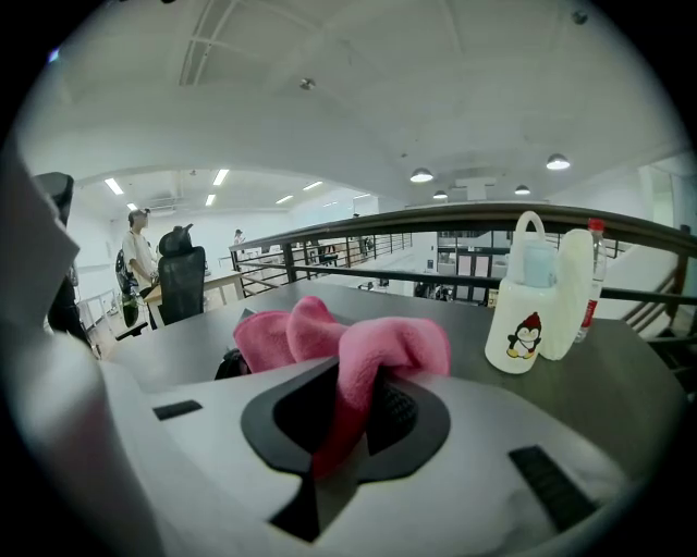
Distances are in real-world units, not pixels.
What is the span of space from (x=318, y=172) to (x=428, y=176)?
2.370 meters

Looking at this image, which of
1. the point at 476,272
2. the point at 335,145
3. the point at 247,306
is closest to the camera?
the point at 247,306

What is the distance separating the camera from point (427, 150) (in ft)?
12.098

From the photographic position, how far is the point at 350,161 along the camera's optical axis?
3352mm

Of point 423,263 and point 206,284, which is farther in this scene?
point 423,263

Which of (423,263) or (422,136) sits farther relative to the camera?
(423,263)

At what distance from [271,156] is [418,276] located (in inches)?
111.32

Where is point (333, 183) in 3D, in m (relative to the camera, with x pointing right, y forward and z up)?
(-0.370, 3.320, 2.015)

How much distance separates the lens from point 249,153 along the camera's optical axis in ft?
6.041

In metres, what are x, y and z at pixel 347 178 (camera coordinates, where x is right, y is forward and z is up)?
(-0.063, 3.486, 2.228)

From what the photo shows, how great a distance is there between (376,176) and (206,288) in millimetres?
4725

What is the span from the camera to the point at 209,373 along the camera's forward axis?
214 mm

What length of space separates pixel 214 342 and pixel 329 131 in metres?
3.835

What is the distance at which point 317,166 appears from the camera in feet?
9.159

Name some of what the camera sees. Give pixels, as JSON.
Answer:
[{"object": "cloth", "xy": [358, 354]}, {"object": "bottle", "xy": [526, 317]}]

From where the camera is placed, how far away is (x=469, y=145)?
308.4cm

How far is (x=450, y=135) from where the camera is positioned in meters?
2.911

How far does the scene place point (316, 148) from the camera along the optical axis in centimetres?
260.9
